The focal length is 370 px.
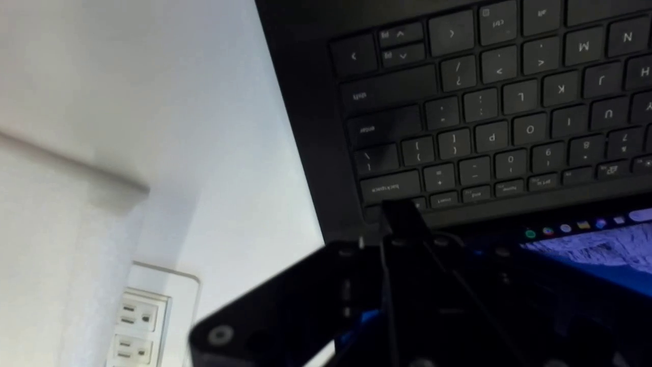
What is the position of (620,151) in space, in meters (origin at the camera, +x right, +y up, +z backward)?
(0.152, 0.018, -0.195)

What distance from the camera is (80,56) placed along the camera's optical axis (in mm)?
181

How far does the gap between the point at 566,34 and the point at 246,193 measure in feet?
0.580

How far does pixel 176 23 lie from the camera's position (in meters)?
0.172

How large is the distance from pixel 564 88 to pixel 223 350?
0.615ft

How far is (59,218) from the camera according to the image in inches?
8.25

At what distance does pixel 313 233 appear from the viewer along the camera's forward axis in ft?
0.742

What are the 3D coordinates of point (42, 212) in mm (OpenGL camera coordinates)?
(-160, -15, -209)

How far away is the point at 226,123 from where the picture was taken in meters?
0.195

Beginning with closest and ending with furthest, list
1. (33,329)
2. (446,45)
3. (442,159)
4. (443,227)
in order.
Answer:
(446,45), (442,159), (443,227), (33,329)

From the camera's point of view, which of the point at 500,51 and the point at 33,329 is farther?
the point at 33,329

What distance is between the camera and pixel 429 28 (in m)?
0.168

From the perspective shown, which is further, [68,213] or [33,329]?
[33,329]

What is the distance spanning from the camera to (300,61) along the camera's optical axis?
0.174 meters

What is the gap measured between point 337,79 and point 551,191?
0.440 ft

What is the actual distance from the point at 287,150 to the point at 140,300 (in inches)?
5.89

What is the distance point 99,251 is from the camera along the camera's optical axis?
0.204 metres

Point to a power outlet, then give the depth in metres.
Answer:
(137, 331), 0.263 metres
